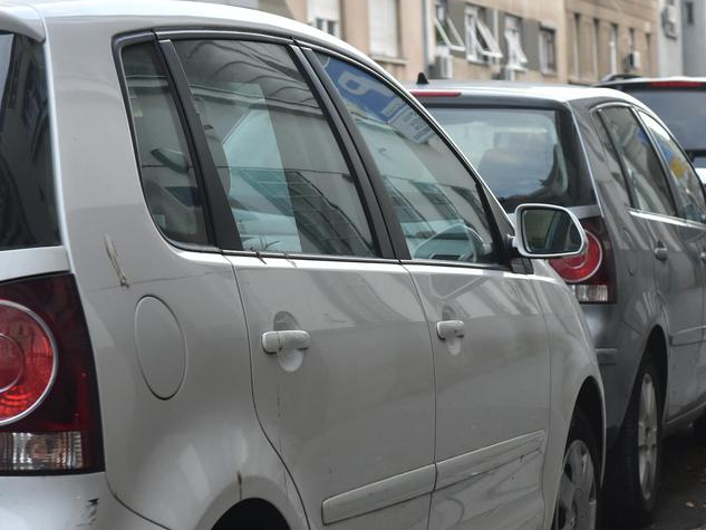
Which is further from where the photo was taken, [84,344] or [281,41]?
[281,41]

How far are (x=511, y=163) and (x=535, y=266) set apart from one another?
2201 millimetres

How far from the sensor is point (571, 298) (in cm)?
578

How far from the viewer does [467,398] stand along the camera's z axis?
461 centimetres

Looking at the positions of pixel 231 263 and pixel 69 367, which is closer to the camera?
pixel 69 367

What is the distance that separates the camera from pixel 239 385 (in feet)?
11.3

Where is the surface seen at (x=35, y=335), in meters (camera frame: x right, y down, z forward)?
(-0.48, 0.11, 3.03)

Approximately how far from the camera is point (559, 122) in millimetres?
7622

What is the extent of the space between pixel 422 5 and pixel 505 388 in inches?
1394

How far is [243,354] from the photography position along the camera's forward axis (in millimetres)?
3490

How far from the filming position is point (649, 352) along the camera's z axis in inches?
300

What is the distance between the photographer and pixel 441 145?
5.21 m

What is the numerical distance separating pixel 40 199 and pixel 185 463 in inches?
19.2

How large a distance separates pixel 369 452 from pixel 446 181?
4.41 feet

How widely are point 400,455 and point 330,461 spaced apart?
1.31 feet

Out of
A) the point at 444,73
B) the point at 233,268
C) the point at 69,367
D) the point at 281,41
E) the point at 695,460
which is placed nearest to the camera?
the point at 69,367

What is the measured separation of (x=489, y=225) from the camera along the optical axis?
5314 millimetres

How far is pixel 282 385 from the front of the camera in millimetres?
3616

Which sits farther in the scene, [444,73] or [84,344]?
[444,73]

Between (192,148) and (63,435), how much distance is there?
0.83 m

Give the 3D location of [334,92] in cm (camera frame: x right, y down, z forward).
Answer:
(-4, -39, 449)

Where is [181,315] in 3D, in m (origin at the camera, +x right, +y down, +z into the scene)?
(-0.29, 0.08, 3.32)

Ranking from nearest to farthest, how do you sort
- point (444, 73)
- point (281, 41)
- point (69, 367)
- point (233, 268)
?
point (69, 367) → point (233, 268) → point (281, 41) → point (444, 73)
